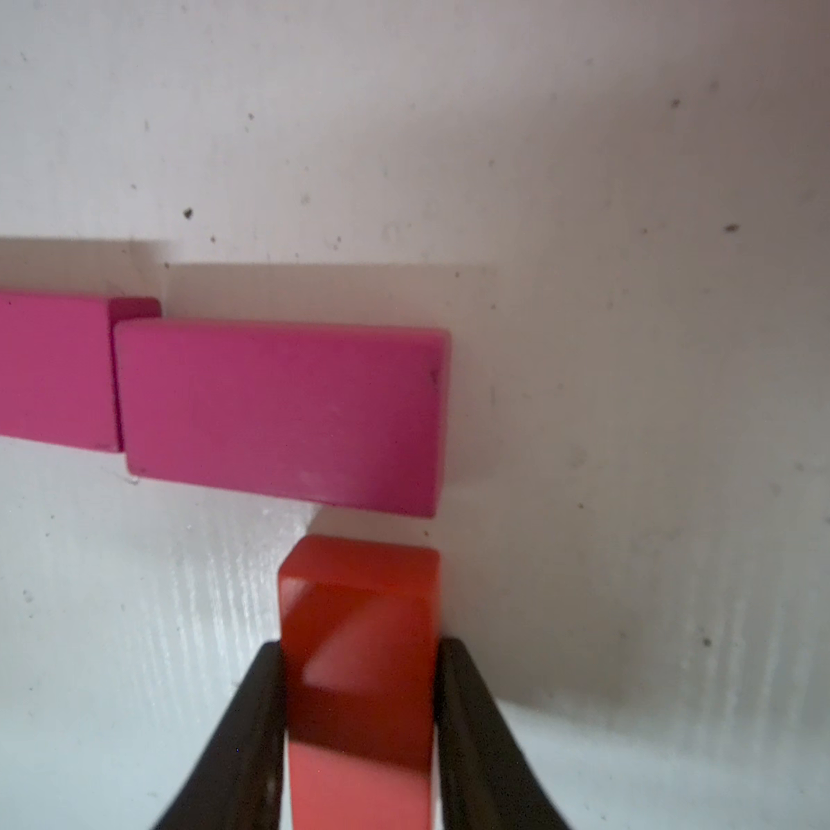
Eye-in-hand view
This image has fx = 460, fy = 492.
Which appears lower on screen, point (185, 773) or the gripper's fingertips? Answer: point (185, 773)
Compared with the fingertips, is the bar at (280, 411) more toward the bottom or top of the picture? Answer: top
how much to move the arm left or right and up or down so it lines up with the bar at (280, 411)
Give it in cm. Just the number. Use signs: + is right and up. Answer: -1.3, 5.0
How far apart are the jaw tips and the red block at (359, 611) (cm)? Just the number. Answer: 1.9
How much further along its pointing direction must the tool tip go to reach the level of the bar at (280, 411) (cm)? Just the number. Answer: 1.1
